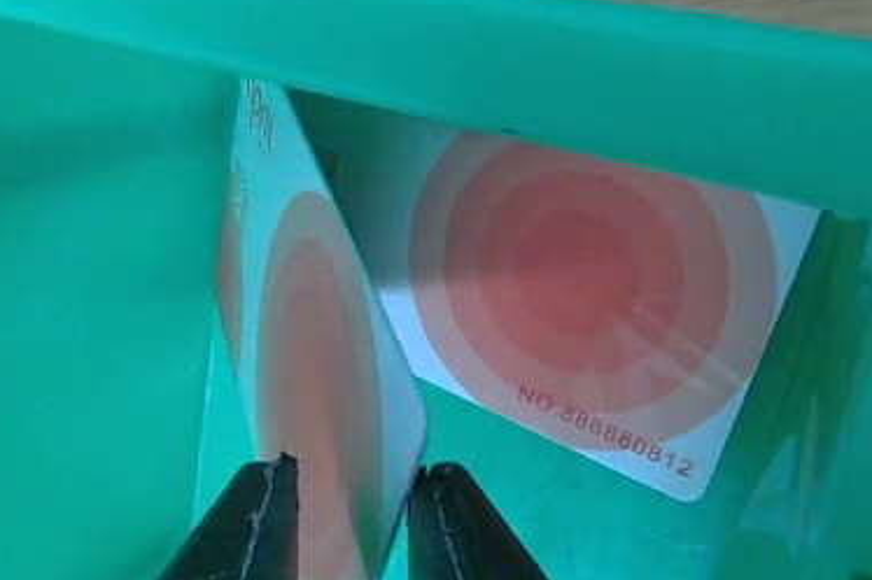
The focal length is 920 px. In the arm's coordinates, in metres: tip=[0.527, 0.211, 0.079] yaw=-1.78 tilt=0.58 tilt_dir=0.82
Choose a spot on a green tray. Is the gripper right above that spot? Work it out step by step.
Green tray: at (8, 80)
Where the gripper would land: (354, 505)
Gap right in the picture ≈ -0.052 m
Gap up in the picture ≈ 0.043 m
Picture right, in the arm's axes = (cos(yaw), sin(yaw)) = (cos(-1.78), sin(-1.78)) = (-0.208, -0.978)
Picture up, in the arm's axes = (-sin(yaw), cos(yaw)) = (0.978, -0.208)
Move = gap right · picture right + gap up · picture up = -0.052 · (-0.208, -0.978) + 0.043 · (0.978, -0.208) = (0.053, 0.042) m
Goal = tip + move = (0.527, 0.211) + (0.053, 0.042) = (0.580, 0.253) m
Distance to move = √(0.053² + 0.042²) = 0.068 m
Lined up (within 0.02 m)? 0.068 ≥ 0.02, so no
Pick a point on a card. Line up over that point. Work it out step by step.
Card: at (329, 387)
Where the gripper would land: (354, 505)
Gap right in the picture ≈ -0.009 m
Gap up in the picture ≈ 0.007 m
Picture right, in the arm's axes = (cos(yaw), sin(yaw)) = (cos(-1.78), sin(-1.78)) = (-0.208, -0.978)
Picture up, in the arm's axes = (-sin(yaw), cos(yaw)) = (0.978, -0.208)
Move = gap right · picture right + gap up · picture up = -0.009 · (-0.208, -0.978) + 0.007 · (0.978, -0.208) = (0.009, 0.007) m
Goal = tip + move = (0.527, 0.211) + (0.009, 0.007) = (0.536, 0.218) m
Distance to move = √(0.009² + 0.007²) = 0.011 m
Lined up before the move (within 0.02 m)? 0.011 < 0.02, so yes
